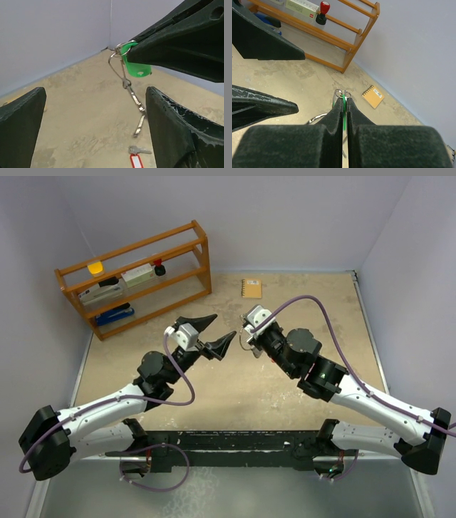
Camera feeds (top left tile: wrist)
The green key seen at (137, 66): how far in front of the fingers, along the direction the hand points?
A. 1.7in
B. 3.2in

A

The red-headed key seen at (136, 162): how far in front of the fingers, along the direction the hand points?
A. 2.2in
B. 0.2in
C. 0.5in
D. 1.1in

A

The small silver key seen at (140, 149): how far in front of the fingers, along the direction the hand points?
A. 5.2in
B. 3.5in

B

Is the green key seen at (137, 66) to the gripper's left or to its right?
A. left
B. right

B

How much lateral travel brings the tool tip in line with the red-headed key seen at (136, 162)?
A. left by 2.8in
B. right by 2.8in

B

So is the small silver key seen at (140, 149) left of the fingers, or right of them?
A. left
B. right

B

